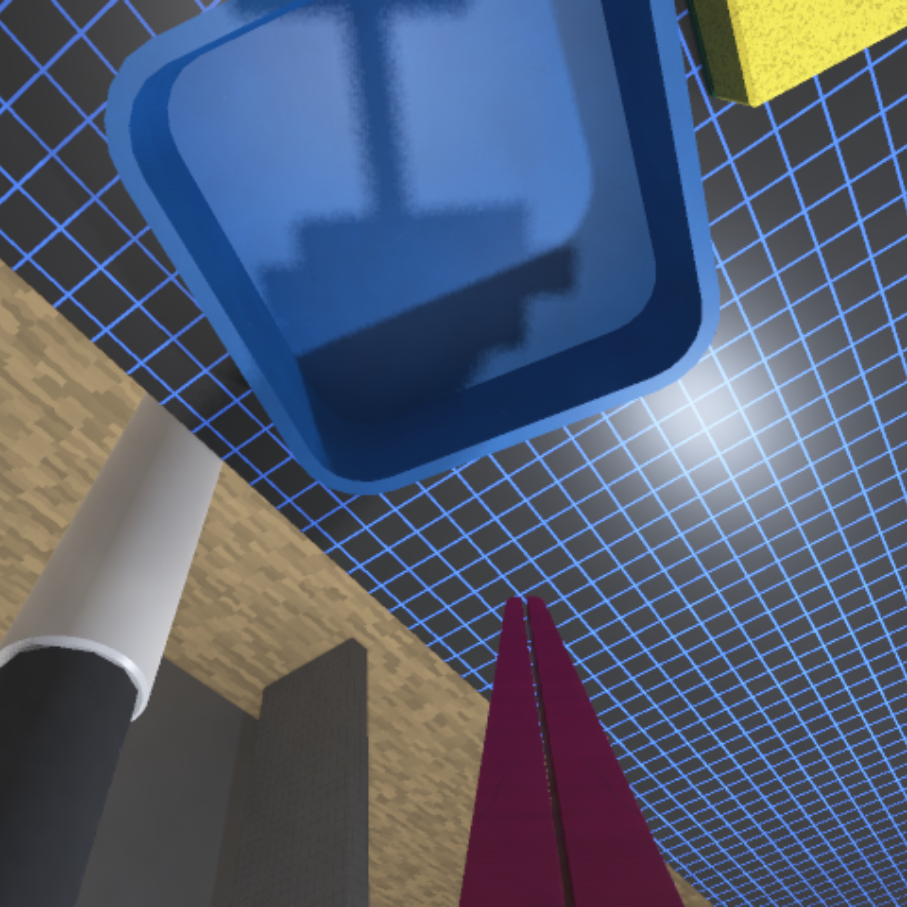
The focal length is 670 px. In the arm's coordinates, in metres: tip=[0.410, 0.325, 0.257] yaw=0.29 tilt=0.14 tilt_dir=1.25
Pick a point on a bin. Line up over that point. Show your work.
Bin: pixel (426, 216)
Spot straight below the gripper: (427, 252)
Error right in the image ≈ 0.000 m
Error up in the image ≈ 0.015 m
Image right, in the arm's axes = (cos(yaw), sin(yaw)) = (cos(0.29), sin(0.29)) = (0.958, 0.286)
Image up, in the arm's axes = (-sin(yaw), cos(yaw)) = (-0.286, 0.958)
Move = error right * image right + error up * image up = 0.000 * (0.958, 0.286) + 0.015 * (-0.286, 0.958) = (-0.004, 0.014) m
Target = tip + move = (0.410, 0.325) + (-0.004, 0.014) = (0.406, 0.339) m
Length of the move = sqrt((-0.004)^2 + 0.014^2) = 0.015 m
Lined up to begin with (within 0.02 m)? 0.015 < 0.02, so yes
